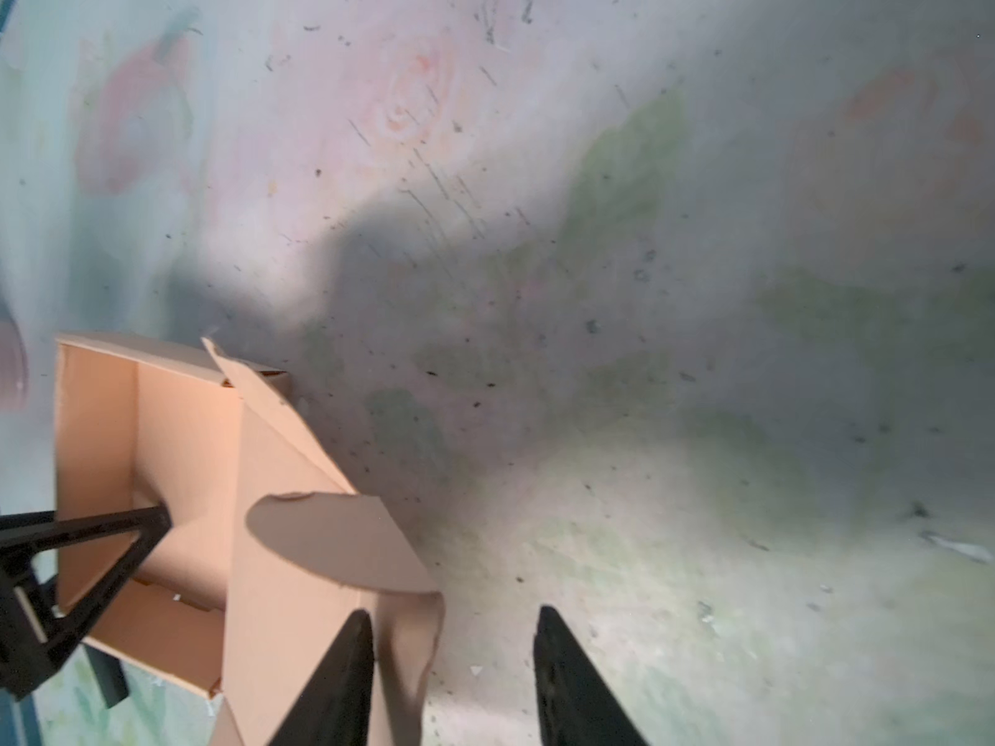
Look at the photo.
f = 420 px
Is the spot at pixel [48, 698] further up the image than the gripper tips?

No.

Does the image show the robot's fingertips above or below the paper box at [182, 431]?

In the image, the robot's fingertips are below the paper box at [182, 431].

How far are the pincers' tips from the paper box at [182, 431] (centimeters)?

From the end effector fingertips to the paper box at [182, 431] it is 20.0cm.

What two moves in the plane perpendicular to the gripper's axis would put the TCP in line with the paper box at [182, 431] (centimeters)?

Aligning the claw with the paper box at [182, 431] in the gripper's frame takes 14.6cm left and 3.6cm down.

